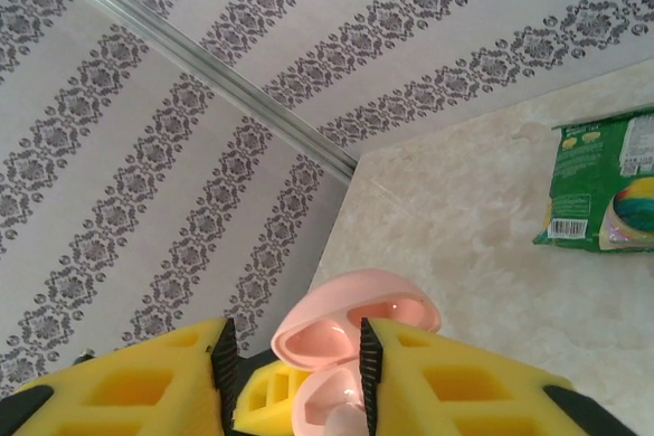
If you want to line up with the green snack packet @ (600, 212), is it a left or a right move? Right
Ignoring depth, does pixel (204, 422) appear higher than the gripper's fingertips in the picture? Nope
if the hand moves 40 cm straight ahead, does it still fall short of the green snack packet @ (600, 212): Nope
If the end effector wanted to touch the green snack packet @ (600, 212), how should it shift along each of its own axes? Right by 27.5 cm, then down by 13.0 cm, then forward by 26.8 cm
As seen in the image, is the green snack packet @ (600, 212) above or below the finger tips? Above
